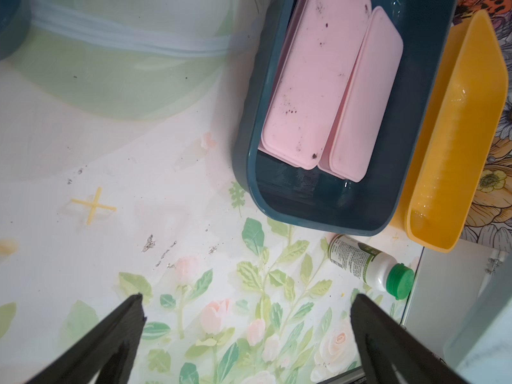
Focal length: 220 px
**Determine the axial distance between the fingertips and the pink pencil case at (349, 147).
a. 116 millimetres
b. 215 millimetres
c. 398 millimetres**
b. 215 millimetres

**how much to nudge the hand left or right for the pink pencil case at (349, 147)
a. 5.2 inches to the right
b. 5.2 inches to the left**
a. 5.2 inches to the right

